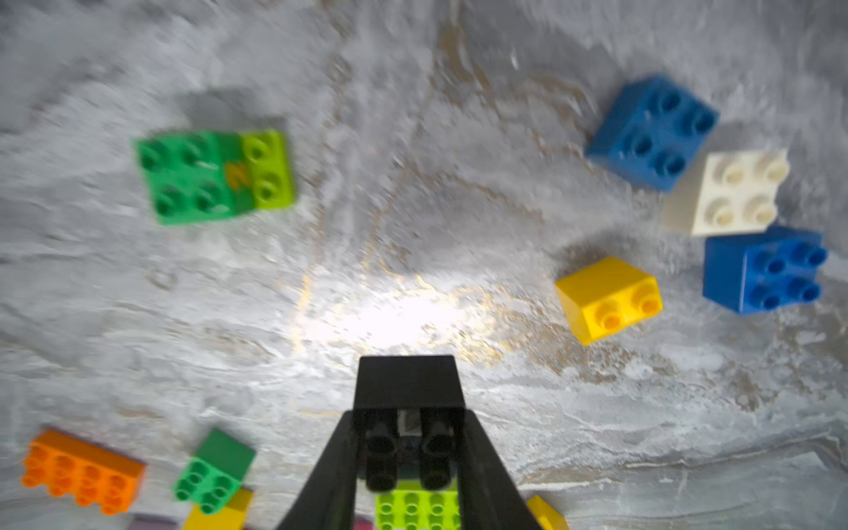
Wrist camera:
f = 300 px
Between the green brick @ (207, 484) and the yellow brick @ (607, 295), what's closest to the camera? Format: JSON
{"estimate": "yellow brick"}

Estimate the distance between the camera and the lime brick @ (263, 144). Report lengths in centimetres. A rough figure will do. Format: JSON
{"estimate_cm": 13}

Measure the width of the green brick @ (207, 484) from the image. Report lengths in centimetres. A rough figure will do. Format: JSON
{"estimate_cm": 3}

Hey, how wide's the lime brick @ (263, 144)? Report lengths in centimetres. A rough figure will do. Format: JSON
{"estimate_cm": 2}

